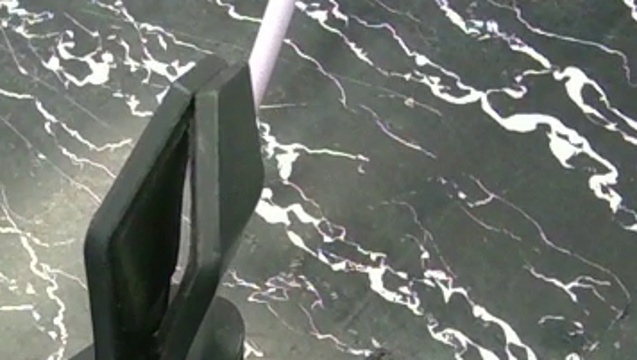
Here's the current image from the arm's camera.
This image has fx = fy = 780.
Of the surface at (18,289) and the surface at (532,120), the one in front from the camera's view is the surface at (18,289).
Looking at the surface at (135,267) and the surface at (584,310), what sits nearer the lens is the surface at (135,267).
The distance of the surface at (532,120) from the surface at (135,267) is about 43.6 centimetres.
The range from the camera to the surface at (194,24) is 50.0 centimetres.
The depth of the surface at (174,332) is 9.1 centimetres.
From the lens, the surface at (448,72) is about 51.0 centimetres away.
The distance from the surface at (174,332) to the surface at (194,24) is 43.1 centimetres.
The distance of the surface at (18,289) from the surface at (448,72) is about 29.0 centimetres.
